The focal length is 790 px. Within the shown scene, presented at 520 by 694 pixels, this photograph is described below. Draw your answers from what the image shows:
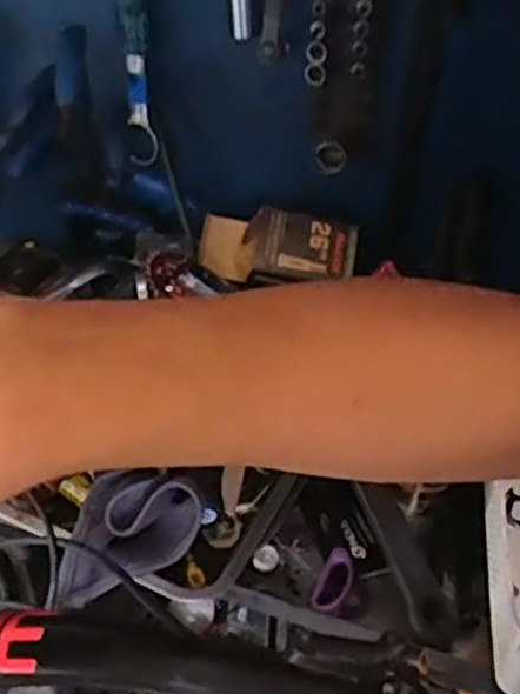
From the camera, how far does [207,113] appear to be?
86.5cm

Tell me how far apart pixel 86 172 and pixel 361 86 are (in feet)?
1.161

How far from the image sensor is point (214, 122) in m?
0.865

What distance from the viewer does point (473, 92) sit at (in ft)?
2.541

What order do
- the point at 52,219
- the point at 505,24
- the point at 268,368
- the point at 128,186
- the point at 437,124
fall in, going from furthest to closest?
the point at 52,219
the point at 128,186
the point at 437,124
the point at 505,24
the point at 268,368

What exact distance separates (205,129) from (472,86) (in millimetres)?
282

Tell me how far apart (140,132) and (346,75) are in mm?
263

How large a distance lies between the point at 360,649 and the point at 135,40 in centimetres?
73.6

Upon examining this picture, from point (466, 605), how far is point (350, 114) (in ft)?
1.606

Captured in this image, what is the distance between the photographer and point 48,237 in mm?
1081

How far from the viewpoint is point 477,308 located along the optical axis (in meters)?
0.286

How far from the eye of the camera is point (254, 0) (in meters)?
0.787

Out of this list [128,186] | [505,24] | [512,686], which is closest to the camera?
[512,686]

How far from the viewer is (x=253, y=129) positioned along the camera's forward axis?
84.6 centimetres

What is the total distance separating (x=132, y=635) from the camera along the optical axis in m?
0.291

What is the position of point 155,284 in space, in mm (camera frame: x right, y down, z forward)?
(-114, -68, 864)

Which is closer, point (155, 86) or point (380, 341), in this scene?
point (380, 341)

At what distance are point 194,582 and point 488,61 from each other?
1.773 ft

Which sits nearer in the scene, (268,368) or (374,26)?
(268,368)

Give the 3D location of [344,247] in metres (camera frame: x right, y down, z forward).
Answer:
(0.093, -0.108, 0.875)

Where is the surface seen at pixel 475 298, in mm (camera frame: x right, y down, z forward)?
(79, -18, 291)

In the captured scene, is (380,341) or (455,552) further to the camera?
(455,552)

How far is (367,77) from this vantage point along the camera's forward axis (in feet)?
2.573
